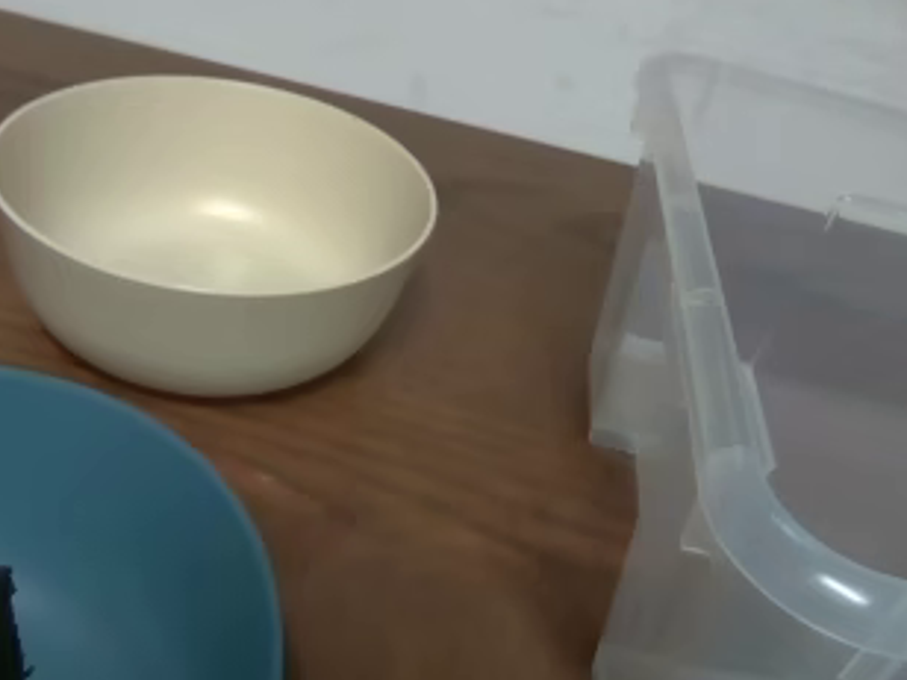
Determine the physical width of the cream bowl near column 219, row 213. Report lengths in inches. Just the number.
5.8
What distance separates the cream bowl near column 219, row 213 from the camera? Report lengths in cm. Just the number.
43.9
